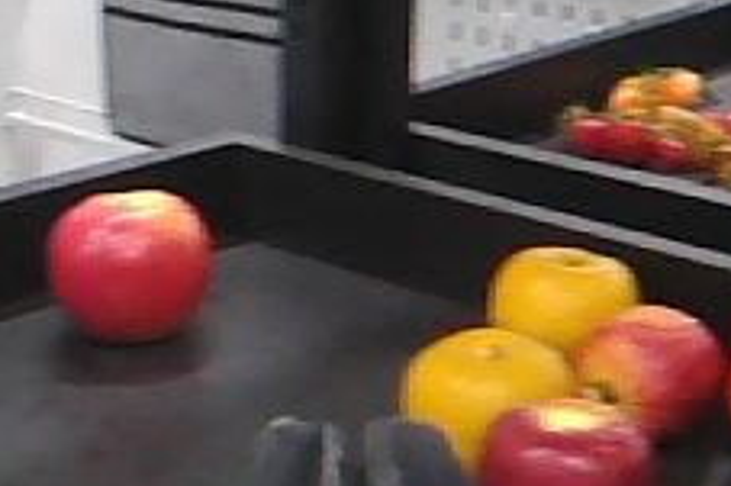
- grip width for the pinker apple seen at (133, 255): 0.09 meters
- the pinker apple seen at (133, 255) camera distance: 0.90 meters
